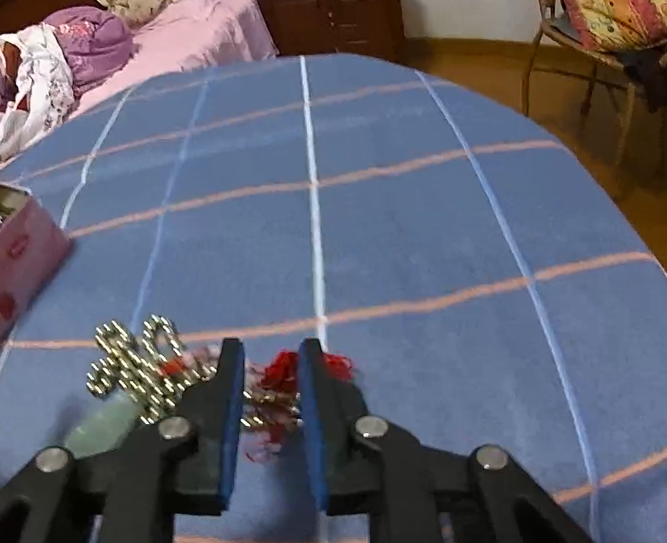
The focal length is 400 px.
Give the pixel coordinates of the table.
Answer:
[404,209]

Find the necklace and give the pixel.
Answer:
(143, 364)

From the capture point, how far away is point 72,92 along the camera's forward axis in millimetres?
778

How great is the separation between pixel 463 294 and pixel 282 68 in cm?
26.6

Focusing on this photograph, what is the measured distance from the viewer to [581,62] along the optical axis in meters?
1.42

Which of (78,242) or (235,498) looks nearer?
(235,498)

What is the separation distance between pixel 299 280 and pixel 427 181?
89mm

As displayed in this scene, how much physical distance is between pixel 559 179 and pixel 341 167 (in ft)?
0.42

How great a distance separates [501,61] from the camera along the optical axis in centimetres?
159.2

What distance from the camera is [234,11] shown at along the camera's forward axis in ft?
3.72

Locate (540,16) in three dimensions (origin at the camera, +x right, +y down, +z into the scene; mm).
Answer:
(1051, -1159, 1435)

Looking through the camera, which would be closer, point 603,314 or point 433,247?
point 603,314

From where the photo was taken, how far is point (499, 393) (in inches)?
5.25

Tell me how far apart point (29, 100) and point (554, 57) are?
2.11 metres

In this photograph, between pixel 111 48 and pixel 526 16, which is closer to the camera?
pixel 111 48

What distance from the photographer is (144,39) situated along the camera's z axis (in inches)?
42.38

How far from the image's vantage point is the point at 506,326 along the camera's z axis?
0.491ft

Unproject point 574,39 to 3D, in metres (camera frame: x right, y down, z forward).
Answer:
(0.694, -0.598, 0.811)

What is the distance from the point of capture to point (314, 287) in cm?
17.9
